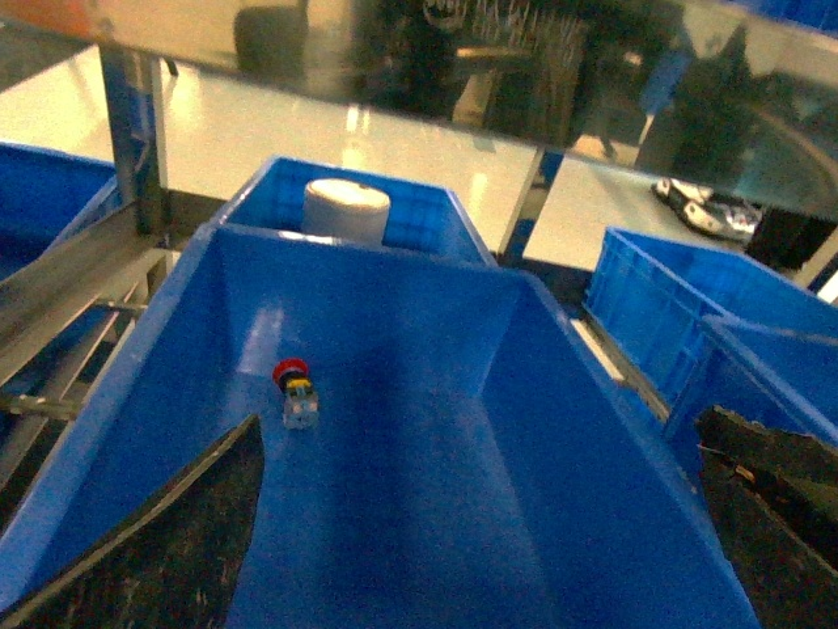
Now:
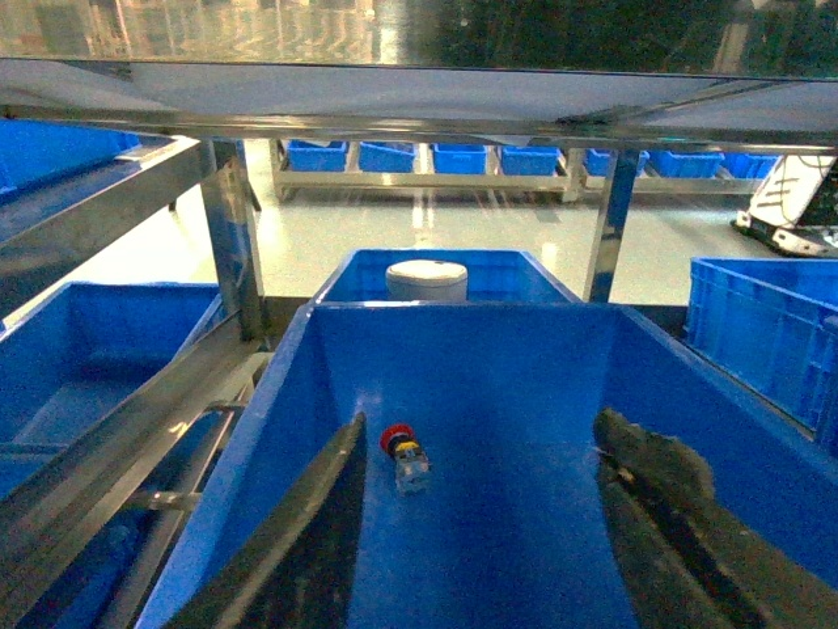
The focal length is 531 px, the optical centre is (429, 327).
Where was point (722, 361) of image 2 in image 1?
[611, 329]
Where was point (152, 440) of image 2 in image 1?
[23, 334]
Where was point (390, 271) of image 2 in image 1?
[310, 189]
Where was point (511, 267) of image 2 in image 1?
[435, 206]
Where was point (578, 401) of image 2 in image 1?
[472, 359]
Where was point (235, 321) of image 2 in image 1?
[130, 212]
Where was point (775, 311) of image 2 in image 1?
[665, 294]
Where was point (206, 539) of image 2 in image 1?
[59, 501]
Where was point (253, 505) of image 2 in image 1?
[120, 456]
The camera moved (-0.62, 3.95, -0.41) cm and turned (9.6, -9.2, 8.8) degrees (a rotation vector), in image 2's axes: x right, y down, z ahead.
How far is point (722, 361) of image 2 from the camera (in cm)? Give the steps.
In image 1: (611, 329)
Lens distortion: small
Without the rotation = (611, 329) rotated by (-9.6, 9.2, -8.8) degrees = (720, 385)
Parallax in y = 385 - 361 = 24 px
Pixels from centre = 385 - 327 = 58 px
Depth = (focal length · move down - pixels from centre · move ahead) / parallax = (531 · 3.95 - 58 · (-0.41)) / 24 = (2097.45 - (-23.78)) / 24 = 2121.23 / 24 = 88.4 cm
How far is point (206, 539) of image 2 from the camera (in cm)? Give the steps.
In image 1: (59, 501)
Lens distortion: small
Without the rotation = (59, 501) rotated by (-9.6, 9.2, -8.8) degrees = (187, 634)
Parallax in y = 634 - 539 = 95 px
Pixels from centre = 634 - 327 = 307 px
Depth = (focal length · move down - pixels from centre · move ahead) / parallax = (531 · 3.95 - 307 · (-0.41)) / 95 = (2097.45 - (-125.87)) / 95 = 2223.32 / 95 = 23.4 cm
